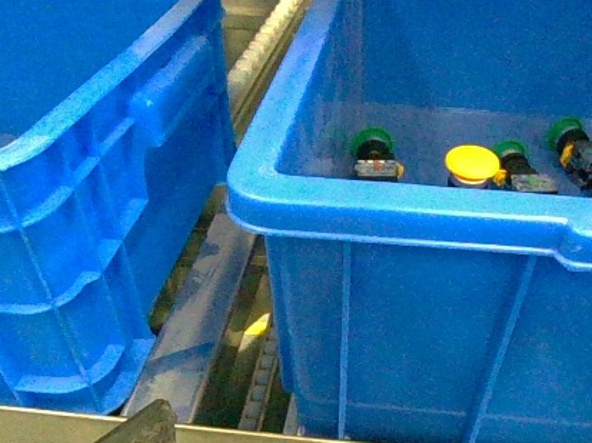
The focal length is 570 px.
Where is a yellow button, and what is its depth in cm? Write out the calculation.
Pixel: (475, 163)
Opposite edges: (445, 162), (498, 162)
Size in pixels = 498 − 445 = 53 px
Physical size ≈ 4.1 cm
Depth = focal length × physical size / size in pixels = 570 × 4.1 / 53 = 44.1 cm
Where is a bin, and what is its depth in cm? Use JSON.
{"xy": [494, 320], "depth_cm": 22.3}
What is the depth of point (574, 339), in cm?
22.7
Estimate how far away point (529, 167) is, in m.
0.500
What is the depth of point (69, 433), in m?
0.293
